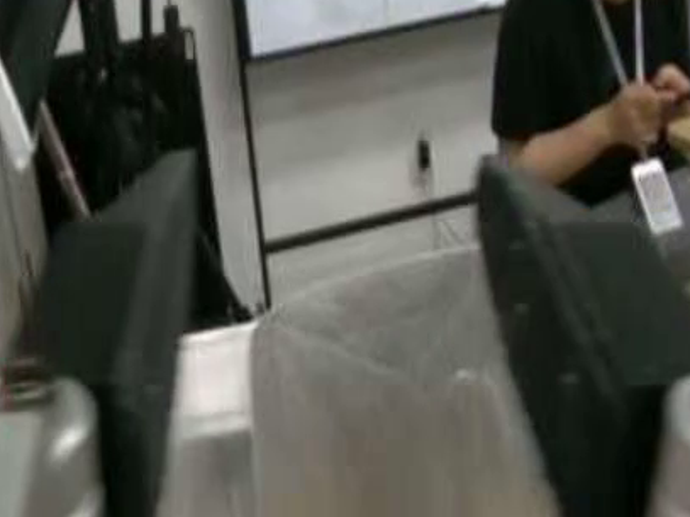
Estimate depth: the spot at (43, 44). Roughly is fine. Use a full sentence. The spot at (43, 44) has a depth from the camera of 44 inches.
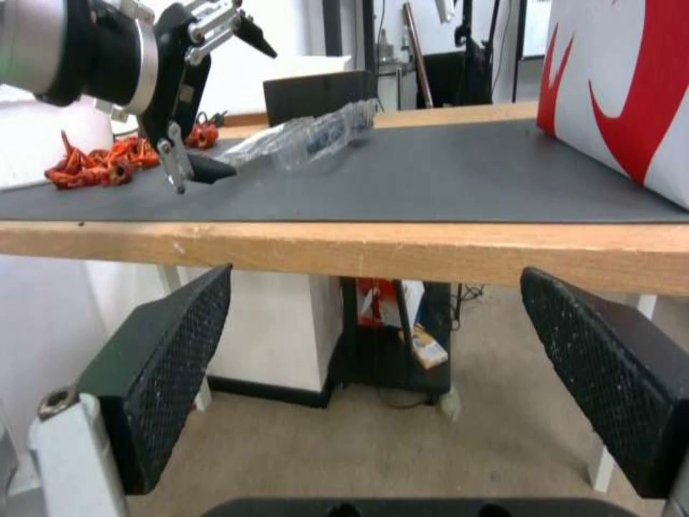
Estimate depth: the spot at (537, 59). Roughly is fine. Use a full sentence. The spot at (537, 59) has a depth from the camera of 97 inches.
